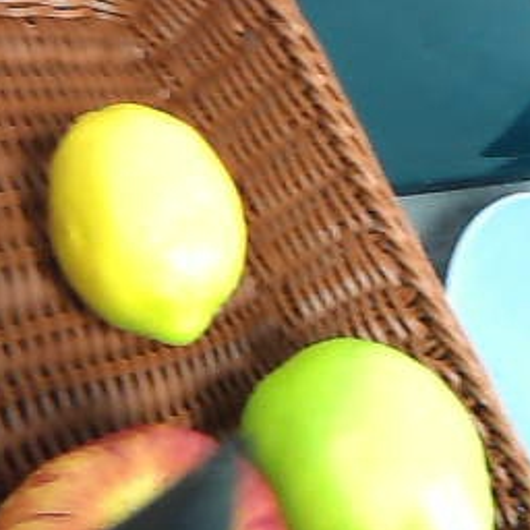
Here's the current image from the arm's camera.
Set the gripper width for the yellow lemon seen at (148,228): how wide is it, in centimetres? Around 5.8 centimetres
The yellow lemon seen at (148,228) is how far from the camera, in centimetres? Around 27.4 centimetres
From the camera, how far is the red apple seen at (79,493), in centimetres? Around 21.3 centimetres
